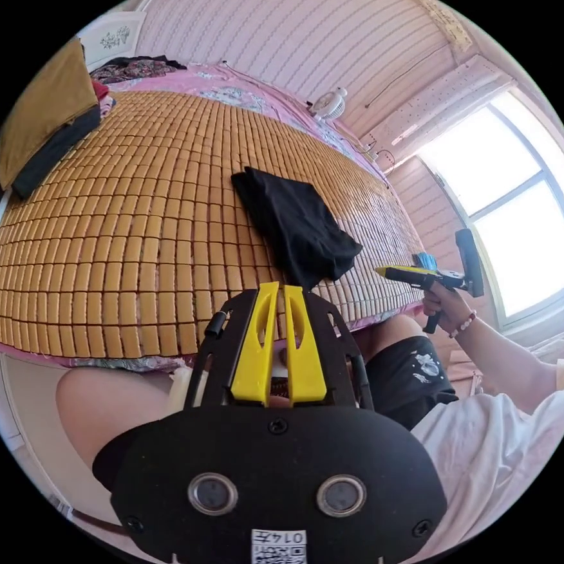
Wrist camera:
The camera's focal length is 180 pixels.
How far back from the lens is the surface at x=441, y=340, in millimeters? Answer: 1284
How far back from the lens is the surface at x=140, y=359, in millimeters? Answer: 186
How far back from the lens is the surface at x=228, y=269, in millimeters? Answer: 287
